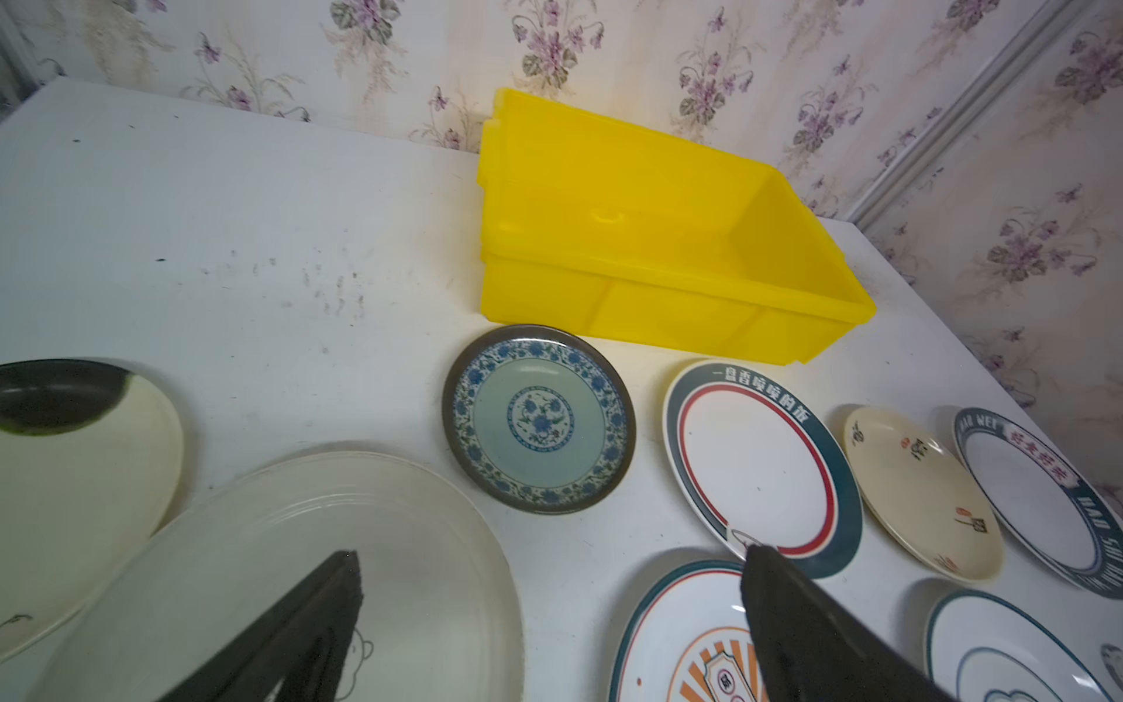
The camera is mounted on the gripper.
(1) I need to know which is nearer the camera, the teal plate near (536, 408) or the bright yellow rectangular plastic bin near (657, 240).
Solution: teal plate
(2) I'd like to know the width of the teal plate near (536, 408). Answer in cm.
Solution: 15
